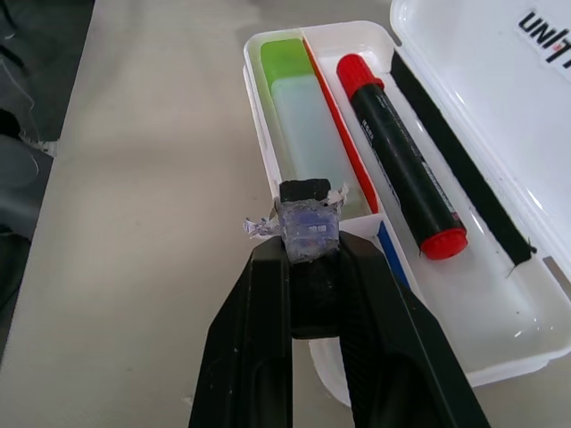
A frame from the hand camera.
Pick the nearer of the small eraser at <305, 223> and the spot at pixel <211, 168>.
A. the small eraser at <305, 223> B. the spot at pixel <211, 168>
-> A.
How far into the scene is the spot at pixel <528, 341>, counting from the camera?
A. 27.6 centimetres B. 12.8 centimetres
-> B.
Quick check: how far is the spot at pixel <379, 210> from the small eraser at <305, 223>?
A. 4.4 centimetres B. 7.5 centimetres
-> B.
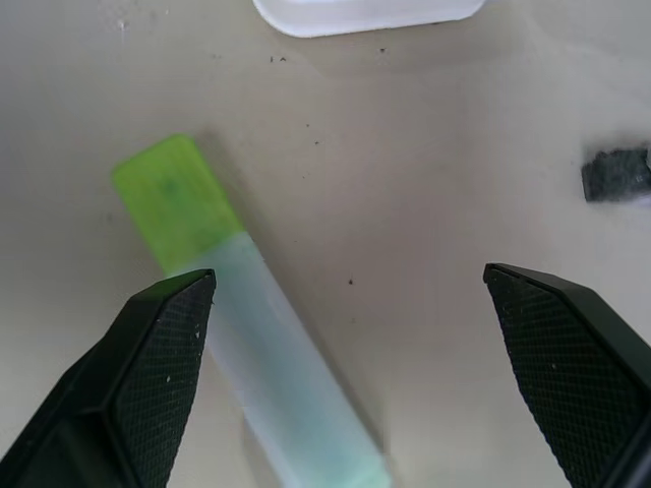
Pick the nearer of the lime-green highlighter at <239, 315> and the spot at pixel <159, 301>.
A. the lime-green highlighter at <239, 315> B. the spot at pixel <159, 301>
-> B.
How far into the scene is the spot at pixel <608, 392>, counting from the camera?
A. 11.9 centimetres B. 44.9 centimetres C. 23.1 centimetres D. 6.1 centimetres
-> D.
Quick check: how far is the lime-green highlighter at <239, 315> from the spot at pixel <159, 301>?
A. 2.6 centimetres B. 5.3 centimetres C. 3.7 centimetres
-> C.
